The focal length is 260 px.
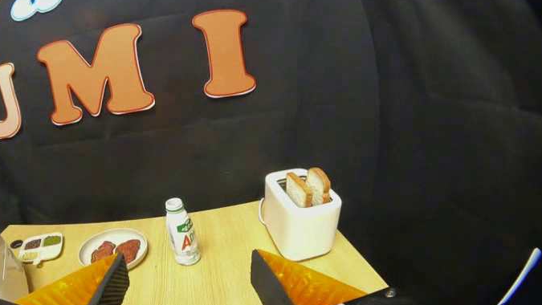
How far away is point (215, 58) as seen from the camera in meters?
0.67

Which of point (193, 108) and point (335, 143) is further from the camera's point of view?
point (335, 143)

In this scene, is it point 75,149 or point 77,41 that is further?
point 75,149

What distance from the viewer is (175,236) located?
462 millimetres

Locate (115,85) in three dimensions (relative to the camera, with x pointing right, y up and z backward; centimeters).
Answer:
(-42.4, 21.7, -59.4)

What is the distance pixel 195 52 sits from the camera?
643 mm

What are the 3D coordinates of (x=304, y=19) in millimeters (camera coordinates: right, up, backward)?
(140, 462, -710)

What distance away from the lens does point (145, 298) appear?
38.3 cm

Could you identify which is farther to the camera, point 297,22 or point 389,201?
point 389,201

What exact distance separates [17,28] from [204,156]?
801 millimetres

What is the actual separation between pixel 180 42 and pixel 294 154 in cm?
52.6

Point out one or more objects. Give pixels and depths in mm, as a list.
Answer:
- wooden table (213, 298): 403 mm
- small sauce tray (37, 247): 455 mm
- bottle (181, 232): 462 mm

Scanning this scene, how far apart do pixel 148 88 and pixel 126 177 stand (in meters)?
0.33

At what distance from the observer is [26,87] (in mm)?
488

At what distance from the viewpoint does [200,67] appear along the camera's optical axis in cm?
66.2

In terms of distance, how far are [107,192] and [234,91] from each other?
549 millimetres

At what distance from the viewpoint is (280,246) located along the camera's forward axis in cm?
51.6

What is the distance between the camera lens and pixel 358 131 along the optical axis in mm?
900
